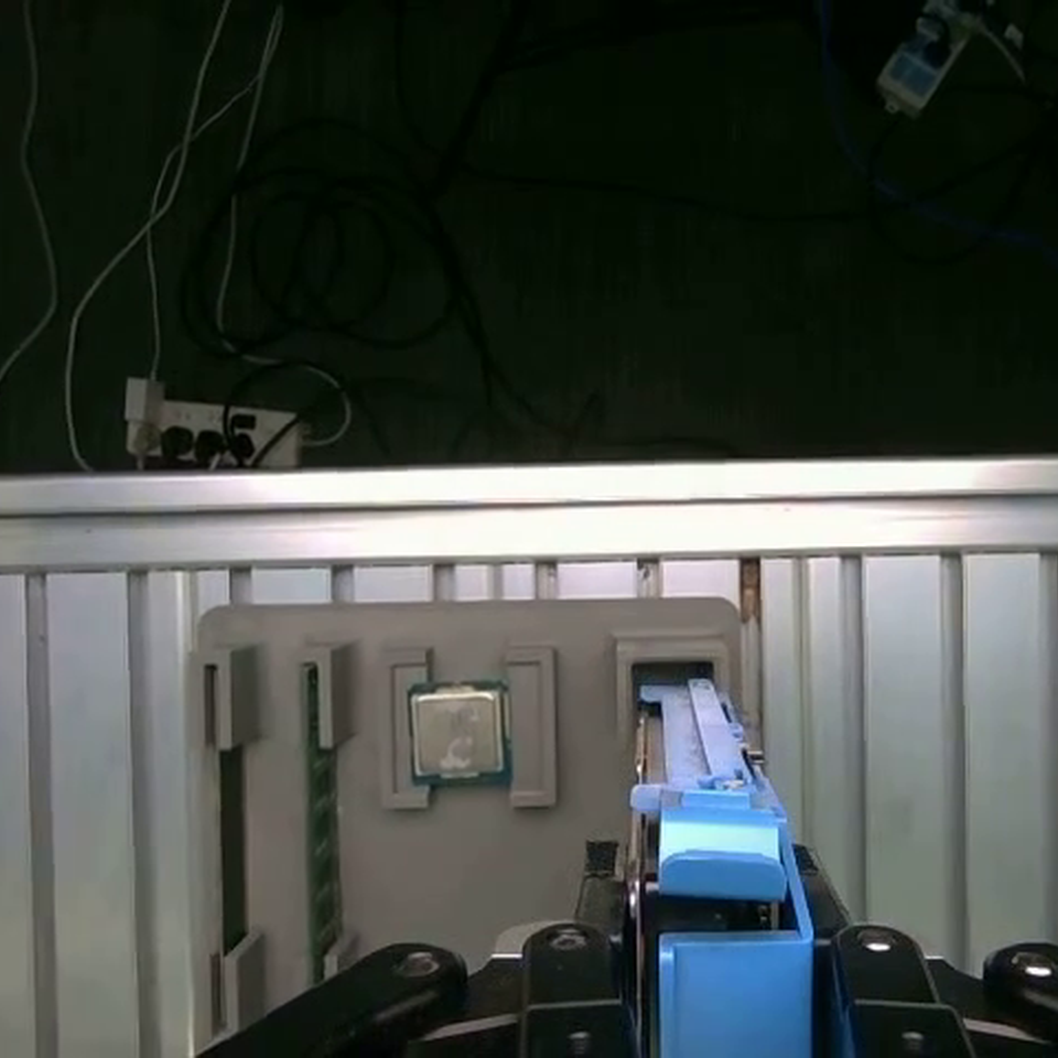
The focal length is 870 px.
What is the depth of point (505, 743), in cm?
32.2
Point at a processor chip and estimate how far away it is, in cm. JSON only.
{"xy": [455, 735], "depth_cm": 32.0}
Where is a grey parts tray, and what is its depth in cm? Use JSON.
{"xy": [391, 638], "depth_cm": 33.0}
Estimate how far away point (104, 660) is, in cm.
33.8
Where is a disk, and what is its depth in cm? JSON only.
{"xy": [717, 871], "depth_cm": 12.9}
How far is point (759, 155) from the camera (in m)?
1.181
